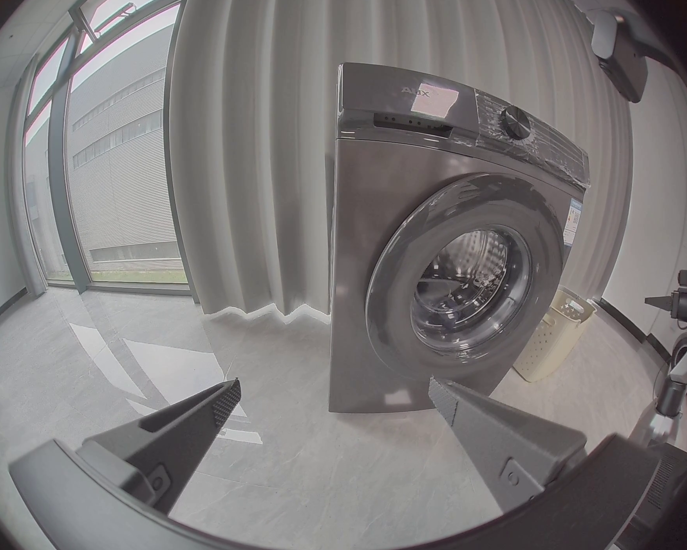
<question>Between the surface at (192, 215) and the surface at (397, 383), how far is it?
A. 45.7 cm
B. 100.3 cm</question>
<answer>B</answer>
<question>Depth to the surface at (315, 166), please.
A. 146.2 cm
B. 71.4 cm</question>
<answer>B</answer>
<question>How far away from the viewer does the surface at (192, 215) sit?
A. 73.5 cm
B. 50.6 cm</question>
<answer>A</answer>
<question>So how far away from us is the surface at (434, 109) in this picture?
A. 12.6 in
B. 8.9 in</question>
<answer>B</answer>
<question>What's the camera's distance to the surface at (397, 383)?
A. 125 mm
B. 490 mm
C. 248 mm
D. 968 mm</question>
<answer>B</answer>
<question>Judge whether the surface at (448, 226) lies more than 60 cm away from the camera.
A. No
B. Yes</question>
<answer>A</answer>
